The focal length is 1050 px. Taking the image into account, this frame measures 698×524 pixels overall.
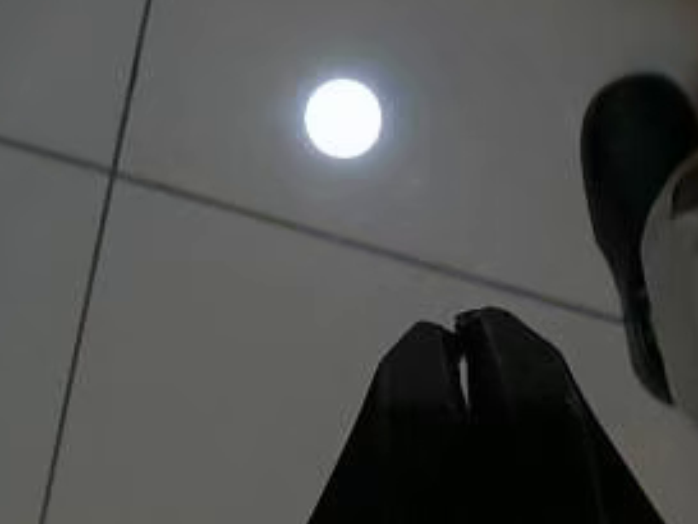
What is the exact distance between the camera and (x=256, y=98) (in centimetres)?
61.2

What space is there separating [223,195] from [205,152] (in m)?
0.029

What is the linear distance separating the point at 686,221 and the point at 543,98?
362mm

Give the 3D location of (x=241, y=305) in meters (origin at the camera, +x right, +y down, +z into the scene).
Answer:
(-0.069, 0.027, 0.669)

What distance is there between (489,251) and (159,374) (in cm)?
23.4

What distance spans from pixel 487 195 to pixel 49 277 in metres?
0.290

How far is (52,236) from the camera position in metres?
0.669

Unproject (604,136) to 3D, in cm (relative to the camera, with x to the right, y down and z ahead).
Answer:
(14.2, -7.0, 56.8)

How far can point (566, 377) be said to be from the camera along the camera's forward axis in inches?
3.41

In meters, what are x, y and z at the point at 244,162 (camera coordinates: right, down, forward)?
(-0.063, -0.061, 0.626)

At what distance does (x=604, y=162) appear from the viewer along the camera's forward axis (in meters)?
0.566

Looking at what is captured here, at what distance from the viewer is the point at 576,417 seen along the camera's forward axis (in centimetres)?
8.1

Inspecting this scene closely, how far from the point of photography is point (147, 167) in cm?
64.1

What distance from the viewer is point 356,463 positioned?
0.083 metres

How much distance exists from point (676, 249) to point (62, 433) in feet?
1.817

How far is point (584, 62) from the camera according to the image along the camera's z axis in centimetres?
58.8

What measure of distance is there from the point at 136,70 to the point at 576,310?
30.5 cm

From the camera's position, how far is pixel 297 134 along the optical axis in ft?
2.016
